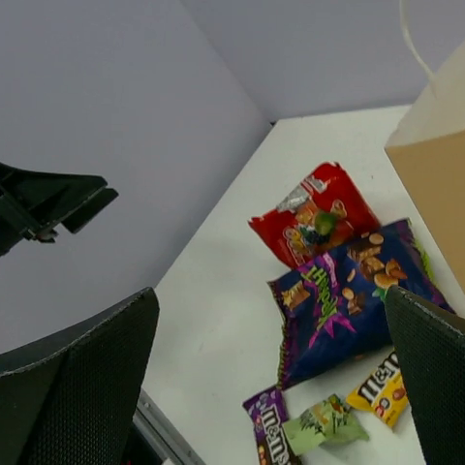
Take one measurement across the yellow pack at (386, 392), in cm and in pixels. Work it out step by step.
Real span: about 4.8 cm
Endpoints: (370, 376), (403, 409)
Span in the image = sqrt((403 - 370)^2 + (409 - 376)^2) = 47 px
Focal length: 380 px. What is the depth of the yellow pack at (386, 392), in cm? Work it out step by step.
Depth = focal length * real span / span in the image = 380 * 4.8 / 47 = 38.8 cm
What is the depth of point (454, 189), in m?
0.26
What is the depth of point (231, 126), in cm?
98.9
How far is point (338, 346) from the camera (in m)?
0.43
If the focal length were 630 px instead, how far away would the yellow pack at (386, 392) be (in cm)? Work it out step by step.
Depth = focal length * real span / span in the image = 630 * 4.8 / 47 = 64.3 cm
